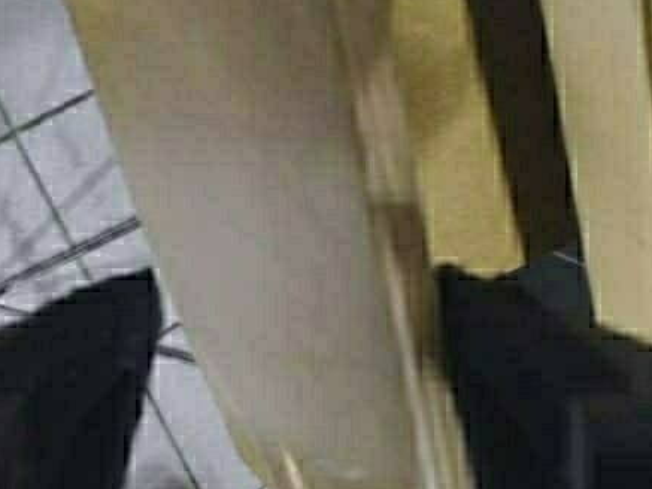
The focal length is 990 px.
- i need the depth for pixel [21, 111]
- That's 85.8cm.
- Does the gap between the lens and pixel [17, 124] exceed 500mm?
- Yes
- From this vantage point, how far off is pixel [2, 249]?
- Somewhere near 88.7cm.
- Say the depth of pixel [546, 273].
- It's 115.1cm away.
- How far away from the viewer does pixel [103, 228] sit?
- Roughly 93.7cm from the viewpoint.
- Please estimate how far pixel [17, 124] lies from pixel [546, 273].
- roughly 61.6cm
